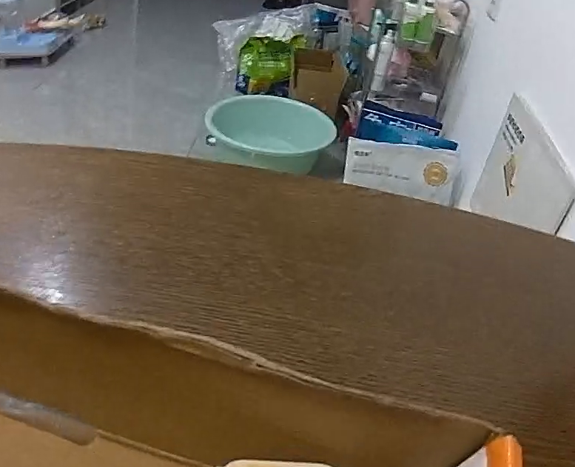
Q: Which is closer: point <291, 274>, point <352, 86>?
A: point <291, 274>
Q: What's the camera's distance to point <437, 278>? Roughly is fine. Write numbers in words.
A: three hundred one millimetres
Q: What distance separates point <437, 278> from point <291, 274>? Roughly is fine. Write numbers in words.
A: eighty-four millimetres
Q: Taking point <266, 309> as the closer one, how much farther is point <496, 125>? Roughly is fine. Write numbers in words.
A: nine hundred eighty-three millimetres
